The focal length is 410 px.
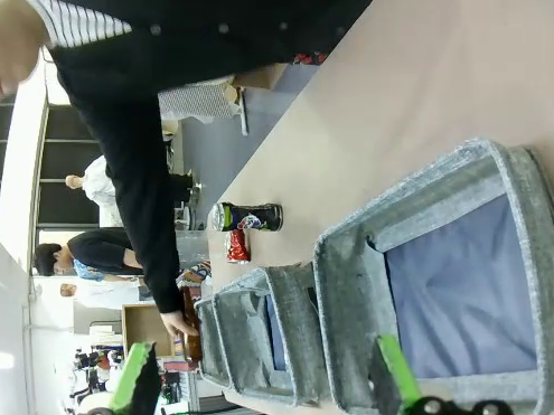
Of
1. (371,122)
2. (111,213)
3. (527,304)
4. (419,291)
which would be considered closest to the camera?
(527,304)

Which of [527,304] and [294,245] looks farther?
[294,245]

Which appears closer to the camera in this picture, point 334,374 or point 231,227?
point 334,374

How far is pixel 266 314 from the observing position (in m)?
0.82

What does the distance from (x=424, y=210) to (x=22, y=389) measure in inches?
230.41

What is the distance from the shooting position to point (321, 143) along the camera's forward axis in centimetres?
65.4

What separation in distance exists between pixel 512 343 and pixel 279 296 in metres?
0.33

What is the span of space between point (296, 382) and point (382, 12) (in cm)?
52.9

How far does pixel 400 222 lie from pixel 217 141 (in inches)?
150.53

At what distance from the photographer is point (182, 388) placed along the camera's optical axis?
235.8cm

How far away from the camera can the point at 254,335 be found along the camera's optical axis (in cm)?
81.9

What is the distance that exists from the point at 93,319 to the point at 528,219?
610.1 centimetres

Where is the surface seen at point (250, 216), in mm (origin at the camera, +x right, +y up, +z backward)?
(-51, -17, -772)

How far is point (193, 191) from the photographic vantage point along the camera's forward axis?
16.395ft

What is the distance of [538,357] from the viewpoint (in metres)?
0.22

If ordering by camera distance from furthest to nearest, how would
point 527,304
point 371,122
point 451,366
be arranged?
point 371,122, point 451,366, point 527,304

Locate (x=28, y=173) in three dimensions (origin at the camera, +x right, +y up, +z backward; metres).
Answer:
(-3.919, 0.586, -5.529)

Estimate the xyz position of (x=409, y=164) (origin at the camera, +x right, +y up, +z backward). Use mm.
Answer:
(159, 52, -466)

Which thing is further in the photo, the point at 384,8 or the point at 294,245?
the point at 294,245

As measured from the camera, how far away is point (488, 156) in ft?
0.96

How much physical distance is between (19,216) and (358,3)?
6224 millimetres

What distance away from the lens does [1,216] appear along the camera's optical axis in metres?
5.14

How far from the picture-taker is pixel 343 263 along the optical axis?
1.660 feet
